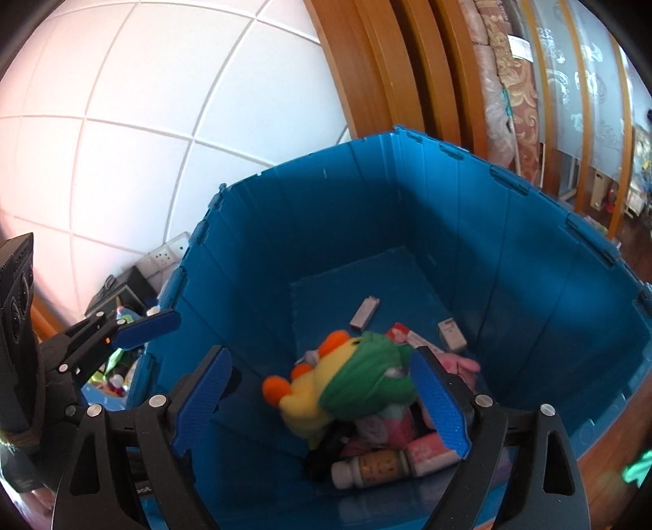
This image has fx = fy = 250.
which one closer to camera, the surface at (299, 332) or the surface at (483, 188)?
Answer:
The surface at (483, 188) is closer to the camera.
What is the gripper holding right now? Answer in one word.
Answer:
Nothing
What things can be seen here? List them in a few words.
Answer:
blue bin, plush toy, bottles, small blocks, power outlet, wooden slats, gripper
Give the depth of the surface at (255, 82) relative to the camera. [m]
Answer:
The depth is 0.528 m.
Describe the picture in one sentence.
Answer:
A gripper with blue pads reaches over a blue plastic bin holding a colourful plush toy, bottles and other small items, beside a white tiled wall and curved wooden slats.
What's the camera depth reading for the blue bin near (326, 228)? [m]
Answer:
Close to 0.567 m.
